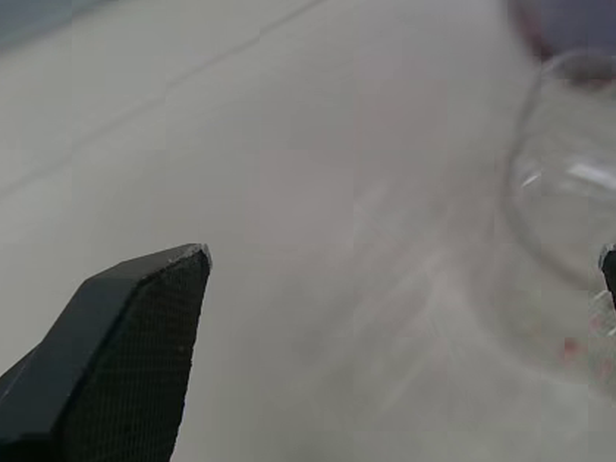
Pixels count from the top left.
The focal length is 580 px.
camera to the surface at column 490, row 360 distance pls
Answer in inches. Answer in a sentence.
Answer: The surface at column 490, row 360 appears at a camera distance of 9.8 in.
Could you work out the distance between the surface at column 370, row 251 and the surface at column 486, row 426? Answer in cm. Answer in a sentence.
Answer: In the real scene, the surface at column 370, row 251 and the surface at column 486, row 426 are separated by 9.5 cm, point to point.
